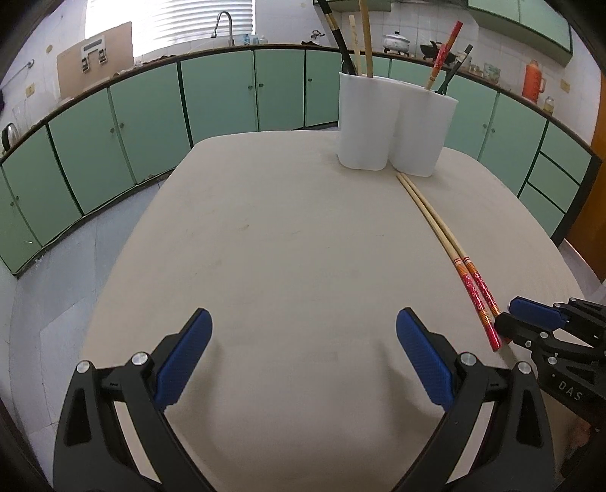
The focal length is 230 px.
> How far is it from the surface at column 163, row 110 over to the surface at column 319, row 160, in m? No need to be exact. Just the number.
1.31
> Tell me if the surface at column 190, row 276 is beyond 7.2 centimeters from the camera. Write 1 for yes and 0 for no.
1
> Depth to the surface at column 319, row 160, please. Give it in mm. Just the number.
304
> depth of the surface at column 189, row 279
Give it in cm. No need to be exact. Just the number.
16
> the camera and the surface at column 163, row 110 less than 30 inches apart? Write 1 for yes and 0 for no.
0
